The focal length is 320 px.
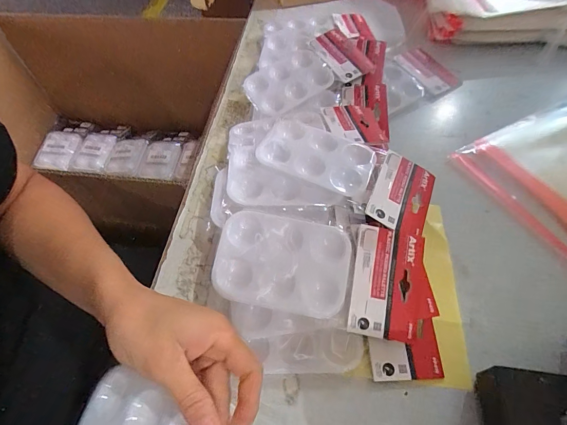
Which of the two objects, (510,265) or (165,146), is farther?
(165,146)

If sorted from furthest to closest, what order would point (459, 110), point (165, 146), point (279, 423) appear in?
point (165, 146) > point (459, 110) > point (279, 423)

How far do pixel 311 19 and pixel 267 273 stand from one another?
19.84 inches

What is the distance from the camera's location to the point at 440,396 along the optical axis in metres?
0.285

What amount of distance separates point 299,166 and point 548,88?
0.432 metres

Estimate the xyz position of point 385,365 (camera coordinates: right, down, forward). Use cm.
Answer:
(9.2, 13.7, 29.2)

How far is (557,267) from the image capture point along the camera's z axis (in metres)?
0.334

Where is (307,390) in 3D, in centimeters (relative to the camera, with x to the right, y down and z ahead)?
(2.1, 15.9, 29.0)

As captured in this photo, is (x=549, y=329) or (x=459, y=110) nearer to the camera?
(x=549, y=329)

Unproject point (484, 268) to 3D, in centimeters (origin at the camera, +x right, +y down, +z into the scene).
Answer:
(21.3, 5.9, 34.4)

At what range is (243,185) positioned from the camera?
346mm

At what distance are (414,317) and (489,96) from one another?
1.254ft

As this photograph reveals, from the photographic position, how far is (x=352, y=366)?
29.3 centimetres

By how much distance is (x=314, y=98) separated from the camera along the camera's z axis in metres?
0.475

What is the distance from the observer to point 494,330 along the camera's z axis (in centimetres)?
31.2

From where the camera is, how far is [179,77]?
913 millimetres

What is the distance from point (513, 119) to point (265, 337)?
459 millimetres

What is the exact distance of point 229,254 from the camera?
31.1 centimetres

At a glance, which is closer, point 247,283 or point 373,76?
point 247,283

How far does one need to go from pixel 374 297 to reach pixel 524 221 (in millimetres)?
214

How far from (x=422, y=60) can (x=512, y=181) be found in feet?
0.874

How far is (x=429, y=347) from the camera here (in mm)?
295

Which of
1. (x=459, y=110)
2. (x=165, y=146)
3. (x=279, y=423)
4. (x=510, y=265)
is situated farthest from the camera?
(x=165, y=146)
